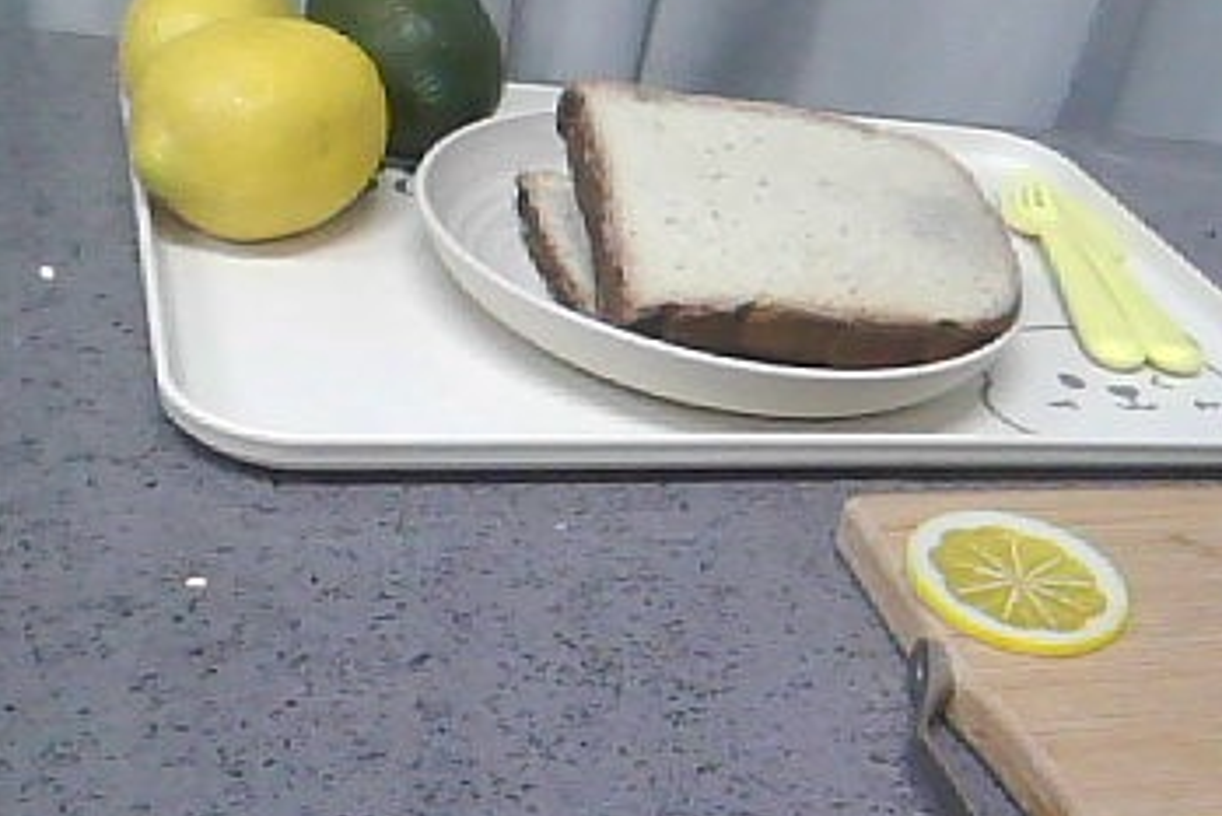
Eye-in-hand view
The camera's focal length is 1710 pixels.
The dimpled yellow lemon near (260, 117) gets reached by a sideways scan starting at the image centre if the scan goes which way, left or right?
left
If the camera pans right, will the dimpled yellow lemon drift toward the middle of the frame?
no
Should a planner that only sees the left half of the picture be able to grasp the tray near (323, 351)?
yes
